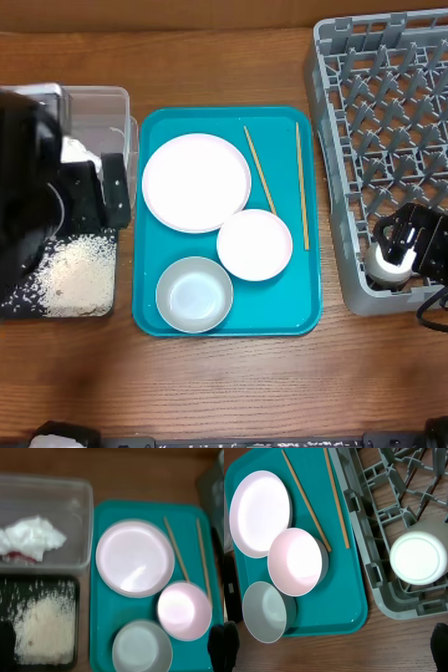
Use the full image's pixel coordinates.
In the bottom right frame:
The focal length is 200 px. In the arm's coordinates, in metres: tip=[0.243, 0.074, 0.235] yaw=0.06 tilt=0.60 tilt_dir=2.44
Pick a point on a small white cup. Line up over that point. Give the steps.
Small white cup: pixel (422, 554)
Spot straight below the gripper: (405, 577)
Offset right in the image ≈ 0.030 m
Offset up in the image ≈ 0.036 m
Image right, in the arm's axes = (cos(yaw), sin(yaw)) = (cos(0.06), sin(0.06)) = (0.998, 0.060)
Image up, in the arm's axes = (-sin(yaw), cos(yaw)) = (-0.060, 0.998)
Move = offset right × image right + offset up × image up = 0.030 × (0.998, 0.060) + 0.036 × (-0.060, 0.998) = (0.028, 0.038) m
Target = tip + move = (0.243, 0.074) + (0.028, 0.038) = (0.271, 0.112) m
Length of the move = √(0.028² + 0.038²) = 0.047 m
Lined up to begin with (within 0.02 m)? 0.047 ≥ 0.02, so no
